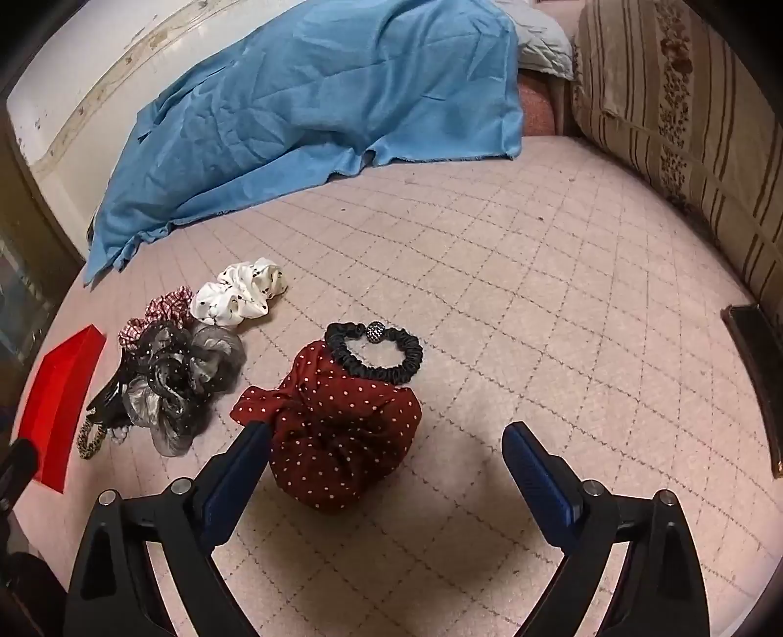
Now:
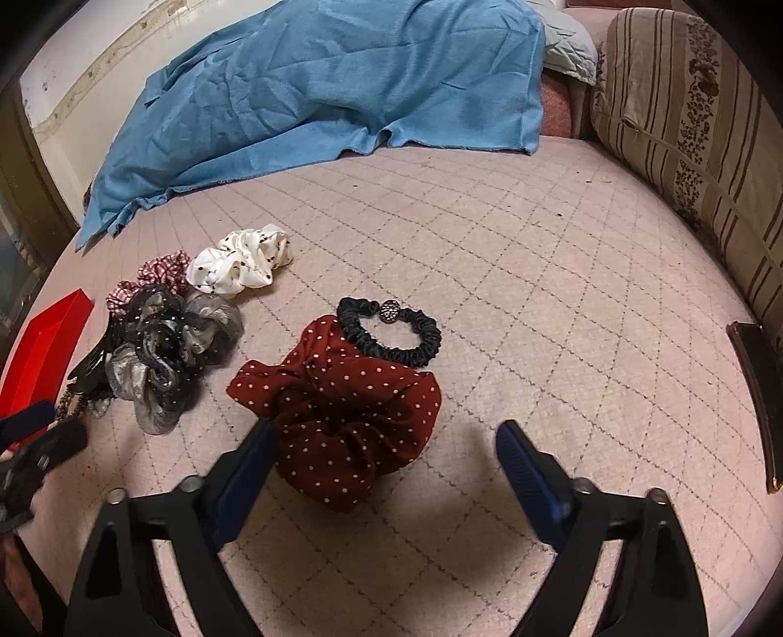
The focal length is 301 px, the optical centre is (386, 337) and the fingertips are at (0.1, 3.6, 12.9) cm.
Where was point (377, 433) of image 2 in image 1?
[361, 445]
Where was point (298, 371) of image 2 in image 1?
[292, 393]
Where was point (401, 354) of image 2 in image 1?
[384, 372]
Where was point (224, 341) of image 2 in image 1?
[228, 370]
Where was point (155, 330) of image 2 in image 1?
[165, 364]
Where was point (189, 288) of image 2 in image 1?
[194, 321]
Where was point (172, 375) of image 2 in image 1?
[183, 403]
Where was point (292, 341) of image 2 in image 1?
[289, 365]
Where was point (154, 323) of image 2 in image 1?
[164, 357]
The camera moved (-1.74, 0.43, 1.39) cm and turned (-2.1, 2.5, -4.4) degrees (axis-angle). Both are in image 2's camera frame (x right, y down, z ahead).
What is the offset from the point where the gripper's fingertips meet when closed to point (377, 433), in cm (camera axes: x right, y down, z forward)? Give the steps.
Match in image 1: (361, 445)
Lens distortion: small
Corrected for the turn = (361, 445) rotated by (2.1, -2.5, 4.4) degrees = (340, 431)
Disparity in x = 340 − 377 = -37 px
Pixels from centre = 340 − 386 = -46 px
Depth = (focal length × move right − pixels from centre × move ahead) / disparity = (301 × (-1.74) − (-46) × 1.39) / (-37) = (-523.74 − (-63.94)) / (-37) = -459.8 / (-37) = 12.4 cm
Right of the camera = (x − centre x) × depth / focal length = (377 − 386) × 12.4 / 301 = -0.4 cm
Down from the camera = (y − centre y) × depth / focal length = (433 − 337) × 12.4 / 301 = 4.0 cm
From the fingertips = (right, down, depth) − fingertips = (-0.4, 4.0, 12.4) − (0.1, 3.6, 12.9) = (-0.5, 0.4, -0.5) cm
Between the fingers? yes
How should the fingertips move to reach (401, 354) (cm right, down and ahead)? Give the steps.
Match in image 1: (384, 372)
Lens distortion: small
Corrected for the turn = (384, 372) rotated by (2.1, -2.5, 4.4) degrees = (369, 360)
Disparity in x = 369 − 401 = -32 px
Pixels from centre = 369 − 386 = -17 px
Depth = (focal length × move right − pixels from centre × move ahead) / disparity = (301 × (-1.74) − (-17) × 1.39) / (-32) = (-523.74 − (-23.63)) / (-32) = -500.11 / (-32) = 15.6 cm
Right of the camera = (x − centre x) × depth / focal length = (401 − 386) × 15.6 / 301 = 0.8 cm
Down from the camera = (y − centre y) × depth / focal length = (354 − 337) × 15.6 / 301 = 0.9 cm
From the fingertips = (right, down, depth) − fingertips = (0.8, 0.9, 15.6) − (0.1, 3.6, 12.9) = (0.7, -2.7, 2.7) cm
Between the fingers? no
